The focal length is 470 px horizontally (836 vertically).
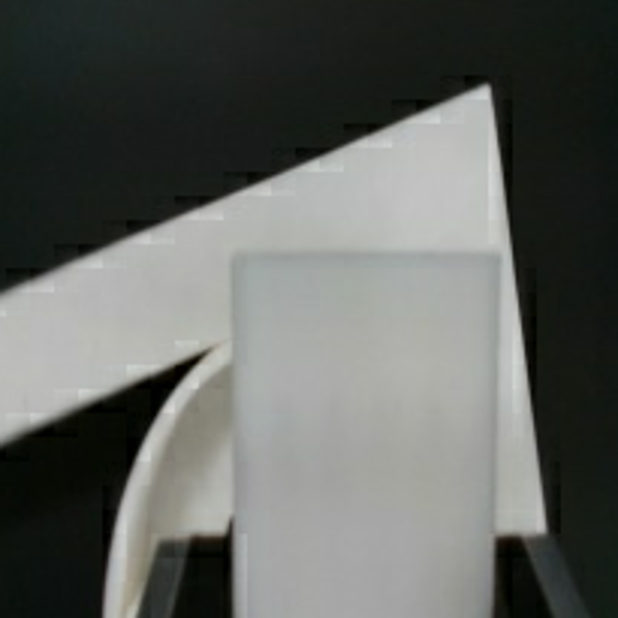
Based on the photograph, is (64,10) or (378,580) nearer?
(378,580)

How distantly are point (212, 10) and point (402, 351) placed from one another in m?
0.091

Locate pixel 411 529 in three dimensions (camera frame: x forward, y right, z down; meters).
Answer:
(0.102, 0.022, 0.027)

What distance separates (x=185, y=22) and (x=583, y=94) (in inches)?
4.98

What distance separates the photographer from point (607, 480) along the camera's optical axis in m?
0.156

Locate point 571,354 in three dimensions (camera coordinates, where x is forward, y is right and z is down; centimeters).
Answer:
(15.4, 8.6, 0.8)

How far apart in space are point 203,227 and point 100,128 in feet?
0.171

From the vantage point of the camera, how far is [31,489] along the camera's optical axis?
0.159 metres

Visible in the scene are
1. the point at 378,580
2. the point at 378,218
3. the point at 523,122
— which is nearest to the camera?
the point at 378,580

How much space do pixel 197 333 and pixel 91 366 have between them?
2.8 centimetres

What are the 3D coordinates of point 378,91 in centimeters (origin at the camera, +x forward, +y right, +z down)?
(15.0, 2.2, -3.9)

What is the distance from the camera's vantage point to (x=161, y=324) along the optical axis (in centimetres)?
12.5

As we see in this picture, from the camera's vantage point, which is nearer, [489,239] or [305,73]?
[489,239]

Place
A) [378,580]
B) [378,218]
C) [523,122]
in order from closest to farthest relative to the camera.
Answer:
[378,580], [378,218], [523,122]

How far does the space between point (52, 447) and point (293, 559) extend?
0.321 feet

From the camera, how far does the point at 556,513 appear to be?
15.7 cm

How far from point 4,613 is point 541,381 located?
183 mm

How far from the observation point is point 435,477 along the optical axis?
10.2cm

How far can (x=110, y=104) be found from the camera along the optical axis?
0.152m

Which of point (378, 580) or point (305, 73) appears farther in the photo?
point (305, 73)

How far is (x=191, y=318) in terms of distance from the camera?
125mm

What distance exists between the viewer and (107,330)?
12.5 centimetres

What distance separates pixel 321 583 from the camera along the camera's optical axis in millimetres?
102
